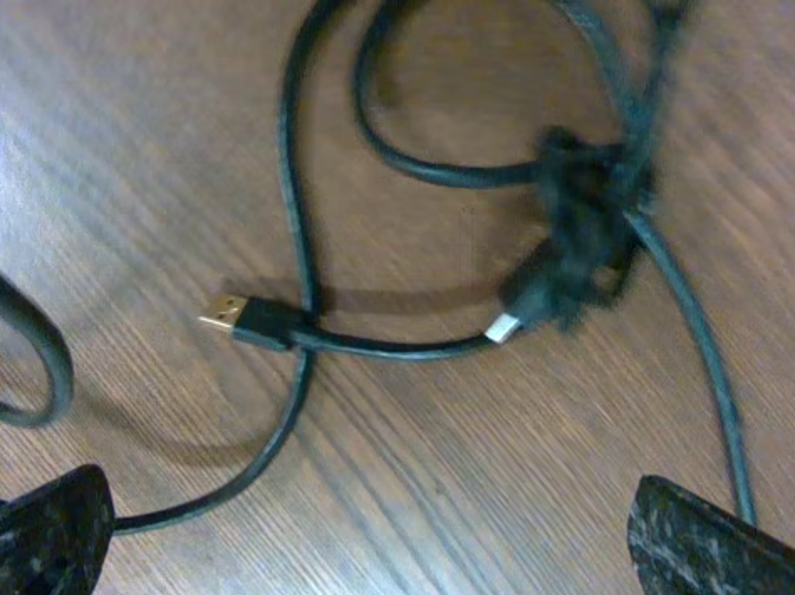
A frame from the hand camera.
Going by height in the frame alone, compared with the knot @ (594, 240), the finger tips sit lower.
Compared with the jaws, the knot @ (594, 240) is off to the right.
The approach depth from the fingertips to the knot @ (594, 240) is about 0.100 meters.
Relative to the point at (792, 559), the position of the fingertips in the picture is higher.
